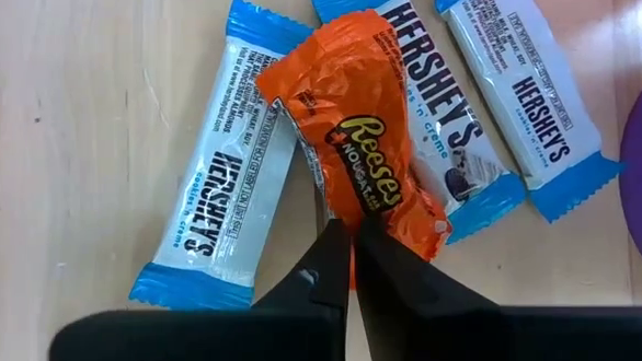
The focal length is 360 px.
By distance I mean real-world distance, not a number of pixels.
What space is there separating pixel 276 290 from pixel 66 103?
98 millimetres

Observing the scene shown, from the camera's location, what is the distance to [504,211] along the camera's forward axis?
0.418 ft

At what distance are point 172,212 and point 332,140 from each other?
0.054 m

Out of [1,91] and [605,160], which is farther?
[605,160]

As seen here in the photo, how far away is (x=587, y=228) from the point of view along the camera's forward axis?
0.138 meters

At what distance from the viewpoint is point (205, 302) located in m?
0.110

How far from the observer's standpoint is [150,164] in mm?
116

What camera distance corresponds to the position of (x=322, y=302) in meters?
0.060

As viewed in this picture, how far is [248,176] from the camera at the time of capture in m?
0.113

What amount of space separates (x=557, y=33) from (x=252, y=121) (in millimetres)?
123

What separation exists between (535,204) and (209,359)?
0.423 ft

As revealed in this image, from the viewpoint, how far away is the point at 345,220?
10.6 cm

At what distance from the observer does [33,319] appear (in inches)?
4.34

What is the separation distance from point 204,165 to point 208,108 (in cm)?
1.8

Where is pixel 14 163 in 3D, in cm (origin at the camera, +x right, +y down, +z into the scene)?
(-9.5, -0.5, 11.0)

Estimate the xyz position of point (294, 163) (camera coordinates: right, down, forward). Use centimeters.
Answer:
(-0.9, -0.6, 12.2)

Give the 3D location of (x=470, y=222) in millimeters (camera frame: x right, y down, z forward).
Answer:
(53, 15, 125)

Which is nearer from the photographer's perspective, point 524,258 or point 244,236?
point 244,236

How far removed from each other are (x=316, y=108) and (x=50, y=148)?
85 millimetres

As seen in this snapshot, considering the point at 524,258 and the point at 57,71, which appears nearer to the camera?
the point at 57,71

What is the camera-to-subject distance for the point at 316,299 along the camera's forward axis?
0.061m
